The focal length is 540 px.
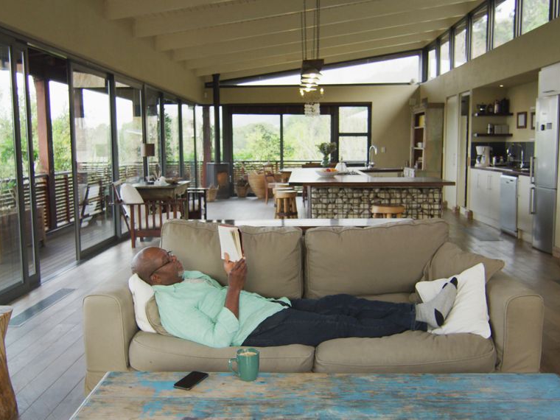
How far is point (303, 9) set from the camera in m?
7.85

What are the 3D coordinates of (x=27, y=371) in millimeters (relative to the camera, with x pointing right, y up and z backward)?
(-1564, -998, -3310)

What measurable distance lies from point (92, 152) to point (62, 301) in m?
2.67

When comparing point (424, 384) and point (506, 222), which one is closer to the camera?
point (424, 384)

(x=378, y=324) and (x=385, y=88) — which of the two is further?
(x=385, y=88)

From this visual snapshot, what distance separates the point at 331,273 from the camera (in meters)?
3.14

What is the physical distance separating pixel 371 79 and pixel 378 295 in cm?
1124

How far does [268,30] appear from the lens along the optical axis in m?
8.82

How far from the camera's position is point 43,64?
7.56 meters

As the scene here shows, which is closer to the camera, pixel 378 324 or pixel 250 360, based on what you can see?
pixel 250 360

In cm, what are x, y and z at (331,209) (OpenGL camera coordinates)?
(64, 0, -668)

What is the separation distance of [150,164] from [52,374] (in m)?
6.36

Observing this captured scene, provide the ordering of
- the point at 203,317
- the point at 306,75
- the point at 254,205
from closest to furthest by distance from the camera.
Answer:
the point at 203,317 < the point at 306,75 < the point at 254,205

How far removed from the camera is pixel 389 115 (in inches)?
532

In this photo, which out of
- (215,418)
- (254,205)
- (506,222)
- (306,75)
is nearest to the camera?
(215,418)

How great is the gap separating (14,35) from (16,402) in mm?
3392

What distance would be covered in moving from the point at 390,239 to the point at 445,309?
594 mm

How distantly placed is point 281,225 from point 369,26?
692 cm

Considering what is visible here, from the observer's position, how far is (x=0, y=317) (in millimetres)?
2779

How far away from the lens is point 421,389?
2.01 metres

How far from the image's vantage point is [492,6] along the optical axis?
9072mm

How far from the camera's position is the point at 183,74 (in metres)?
11.0

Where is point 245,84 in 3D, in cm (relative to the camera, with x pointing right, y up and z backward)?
(-90, 322, -1372)
